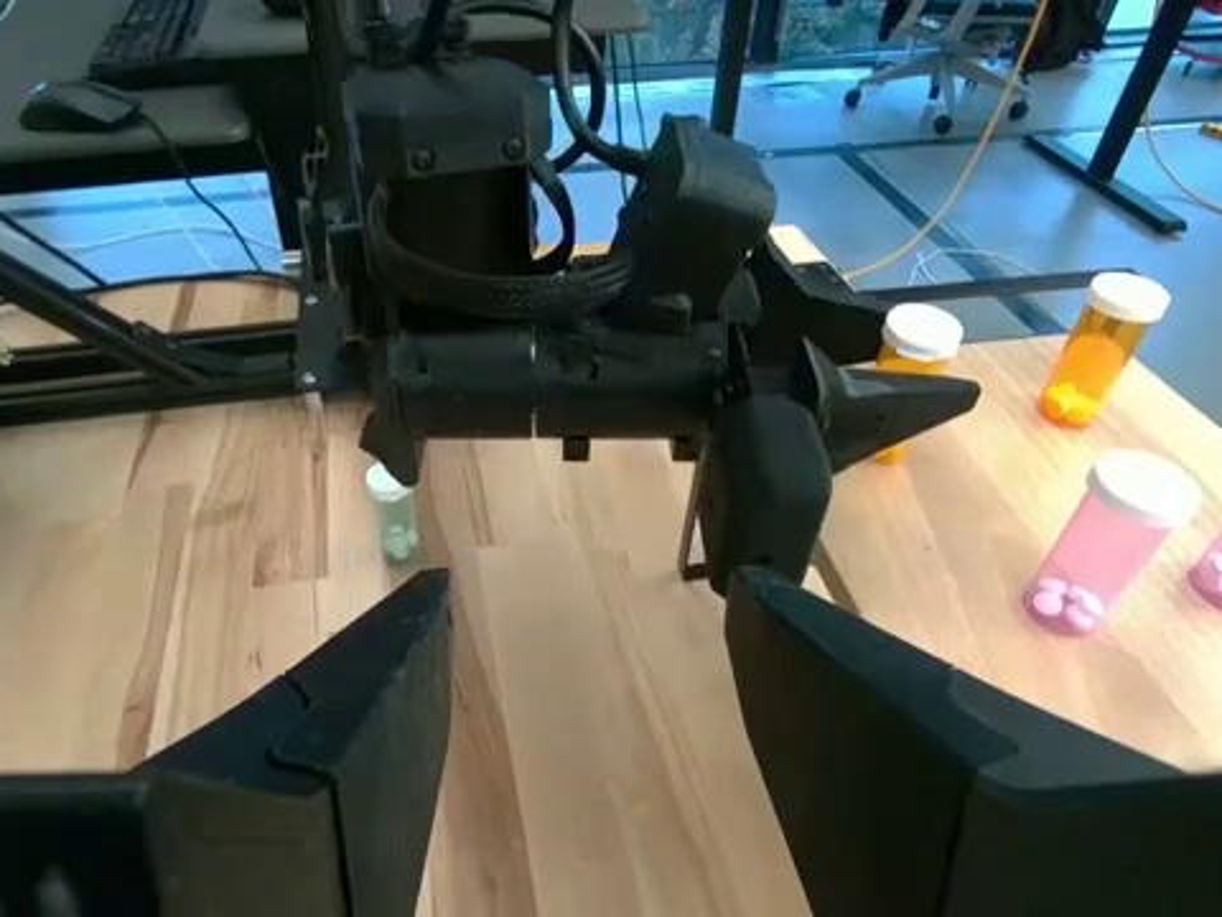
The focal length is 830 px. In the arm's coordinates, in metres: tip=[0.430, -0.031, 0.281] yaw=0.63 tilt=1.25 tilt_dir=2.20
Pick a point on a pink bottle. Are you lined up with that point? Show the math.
Pink bottle: pixel (1139, 500)
Where the gripper would land if lowered vertically: below the image
Offset right in the image ~ 0.166 m
Offset up in the image ~ 0.103 m
Image right, in the arm's axes = (cos(yaw), sin(yaw)) = (cos(0.63), sin(0.63)) = (0.808, 0.589)
Image up, in the arm's axes = (-sin(yaw), cos(yaw)) = (-0.589, 0.808)
Move = offset right * image right + offset up * image up = 0.166 * (0.808, 0.589) + 0.103 * (-0.589, 0.808) = (0.073, 0.181) m
Goal = tip + move = (0.430, -0.031) + (0.073, 0.181) = (0.503, 0.150) m
Length of the move = sqrt(0.073**2 + 0.181**2) = 0.195 m
Lined up (within 0.02 m)? 0.195 >= 0.02, so no
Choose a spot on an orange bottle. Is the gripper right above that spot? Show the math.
Orange bottle: pixel (1129, 301)
Where the gripper would land if lowered vertically: below the image
Offset right in the image ~ 0.220 m
Offset up in the image ~ 0.210 m
Image right, in the arm's axes = (cos(yaw), sin(yaw)) = (cos(0.63), sin(0.63)) = (0.808, 0.589)
Image up, in the arm's axes = (-sin(yaw), cos(yaw)) = (-0.589, 0.808)
Move = offset right * image right + offset up * image up = 0.220 * (0.808, 0.589) + 0.210 * (-0.589, 0.808) = (0.054, 0.299) m
Goal = tip + move = (0.430, -0.031) + (0.054, 0.299) = (0.484, 0.268) m
Length of the move = sqrt(0.054**2 + 0.299**2) = 0.304 m
Lined up (within 0.02 m)? 0.304 >= 0.02, so no
